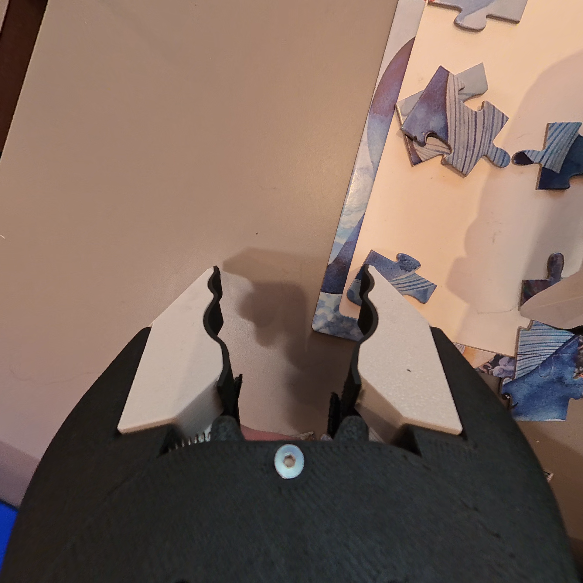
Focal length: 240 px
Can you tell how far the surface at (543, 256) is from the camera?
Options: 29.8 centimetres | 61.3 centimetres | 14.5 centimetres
14.5 centimetres
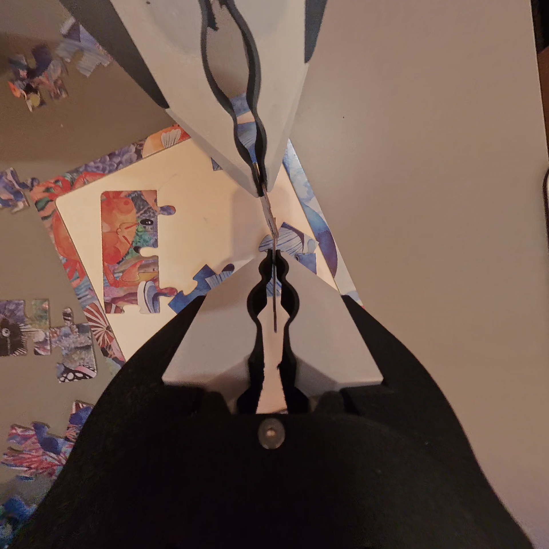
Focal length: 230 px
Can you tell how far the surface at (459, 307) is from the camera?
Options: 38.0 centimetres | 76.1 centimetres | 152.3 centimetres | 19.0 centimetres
19.0 centimetres
